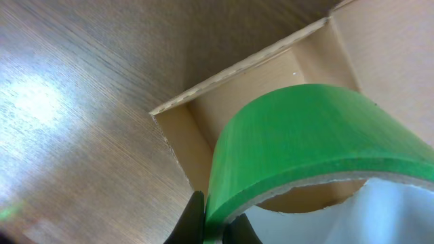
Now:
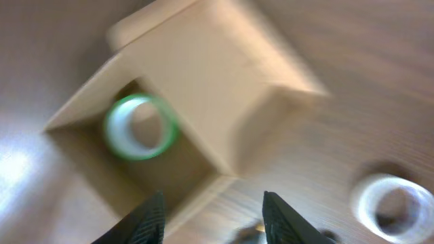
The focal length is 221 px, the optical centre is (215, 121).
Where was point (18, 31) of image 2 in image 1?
out of view
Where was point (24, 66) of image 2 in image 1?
out of view
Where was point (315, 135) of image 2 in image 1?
out of view
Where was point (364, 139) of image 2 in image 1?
out of view
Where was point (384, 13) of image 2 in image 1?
out of view
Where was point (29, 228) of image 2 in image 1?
[79, 205]
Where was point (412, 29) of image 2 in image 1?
out of view
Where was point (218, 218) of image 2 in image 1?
out of view
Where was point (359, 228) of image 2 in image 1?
out of view
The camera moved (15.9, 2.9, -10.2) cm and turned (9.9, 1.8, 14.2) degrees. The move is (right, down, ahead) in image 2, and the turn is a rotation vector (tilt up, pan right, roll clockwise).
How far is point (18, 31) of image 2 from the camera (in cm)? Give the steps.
Same point in image 1: out of view, so can't triangulate
Depth by eye ≈ 35.8 cm
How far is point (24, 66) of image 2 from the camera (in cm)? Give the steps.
Same point in image 1: out of view, so can't triangulate
Depth by eye ≈ 36.0 cm
